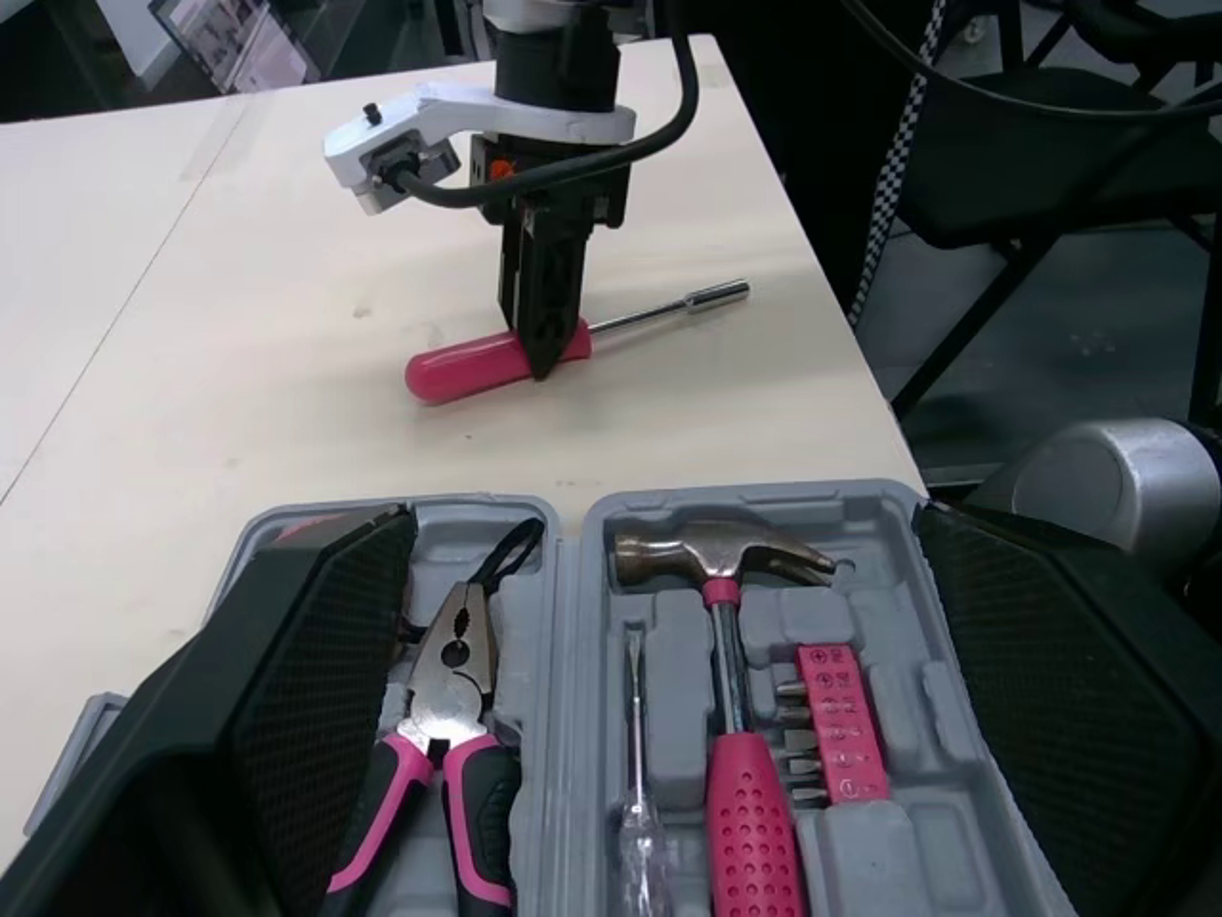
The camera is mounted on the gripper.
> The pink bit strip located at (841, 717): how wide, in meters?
0.017 meters
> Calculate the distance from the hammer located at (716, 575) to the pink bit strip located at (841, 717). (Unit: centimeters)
5.8 centimeters
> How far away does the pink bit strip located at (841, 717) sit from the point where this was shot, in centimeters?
21.1 centimeters
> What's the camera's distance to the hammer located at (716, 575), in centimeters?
24.7 centimeters
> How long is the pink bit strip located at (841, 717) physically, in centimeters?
4.4 centimeters
